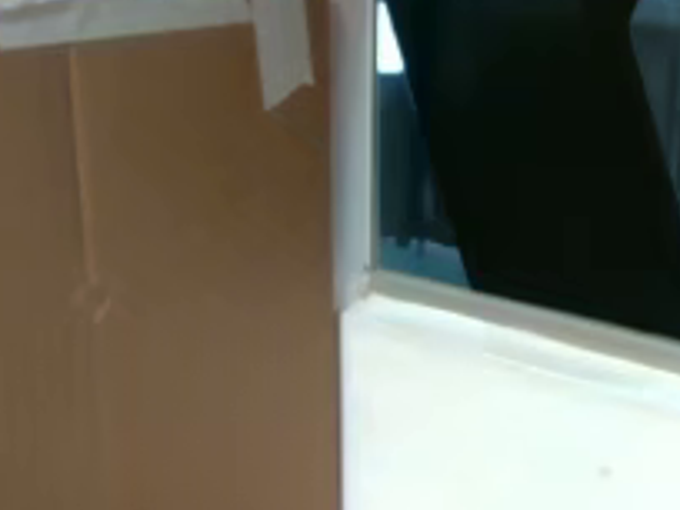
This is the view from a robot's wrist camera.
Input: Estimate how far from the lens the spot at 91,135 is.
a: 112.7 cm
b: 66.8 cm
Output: b: 66.8 cm
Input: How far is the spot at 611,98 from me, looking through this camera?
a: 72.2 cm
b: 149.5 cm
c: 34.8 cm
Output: a: 72.2 cm
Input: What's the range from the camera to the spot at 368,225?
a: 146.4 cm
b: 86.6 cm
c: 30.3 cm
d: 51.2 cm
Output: b: 86.6 cm
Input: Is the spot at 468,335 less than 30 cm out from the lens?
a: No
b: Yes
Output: a: No
